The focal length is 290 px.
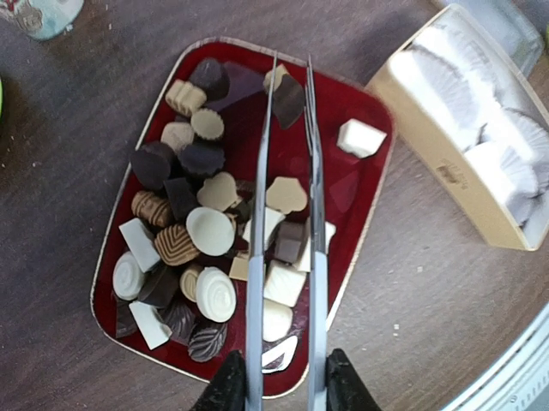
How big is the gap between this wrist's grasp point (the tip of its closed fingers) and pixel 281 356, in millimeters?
122

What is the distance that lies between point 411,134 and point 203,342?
214 mm

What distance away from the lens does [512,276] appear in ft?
0.73

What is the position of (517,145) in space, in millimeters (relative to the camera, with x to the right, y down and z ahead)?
(233, -67, 215)

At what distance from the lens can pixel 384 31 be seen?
214mm

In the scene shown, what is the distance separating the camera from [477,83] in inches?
8.16

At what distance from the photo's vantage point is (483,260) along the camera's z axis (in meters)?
0.22

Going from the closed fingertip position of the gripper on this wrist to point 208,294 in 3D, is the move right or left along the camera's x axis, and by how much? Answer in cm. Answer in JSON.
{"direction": "left", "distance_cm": 4.8}

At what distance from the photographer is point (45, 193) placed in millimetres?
193

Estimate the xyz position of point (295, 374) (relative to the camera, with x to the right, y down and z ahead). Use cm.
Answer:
(1.0, 12.0, 19.2)

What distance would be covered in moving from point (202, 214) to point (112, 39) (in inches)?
7.52

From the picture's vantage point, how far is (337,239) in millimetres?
206

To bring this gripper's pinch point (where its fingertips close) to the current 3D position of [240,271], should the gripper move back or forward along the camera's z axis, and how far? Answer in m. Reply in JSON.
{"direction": "forward", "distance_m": 0.089}

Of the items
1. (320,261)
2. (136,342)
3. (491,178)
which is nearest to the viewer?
(320,261)

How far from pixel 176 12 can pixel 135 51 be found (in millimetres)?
51

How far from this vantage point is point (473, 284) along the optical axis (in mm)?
218

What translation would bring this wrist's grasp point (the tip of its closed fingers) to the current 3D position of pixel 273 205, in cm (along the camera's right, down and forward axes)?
(-0.7, -5.8, 8.9)

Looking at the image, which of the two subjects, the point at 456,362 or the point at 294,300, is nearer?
the point at 294,300

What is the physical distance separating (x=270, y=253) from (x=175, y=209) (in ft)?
0.23

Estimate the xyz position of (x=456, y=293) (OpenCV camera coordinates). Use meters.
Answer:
(0.154, 0.070, 0.216)

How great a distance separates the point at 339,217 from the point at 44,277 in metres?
0.26

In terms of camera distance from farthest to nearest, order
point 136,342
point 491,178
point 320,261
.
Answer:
1. point 491,178
2. point 136,342
3. point 320,261

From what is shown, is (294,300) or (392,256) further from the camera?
(392,256)

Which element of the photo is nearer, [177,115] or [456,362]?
[177,115]

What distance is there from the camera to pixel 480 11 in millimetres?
224

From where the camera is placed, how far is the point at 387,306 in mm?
212

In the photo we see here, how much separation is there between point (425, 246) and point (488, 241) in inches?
2.81
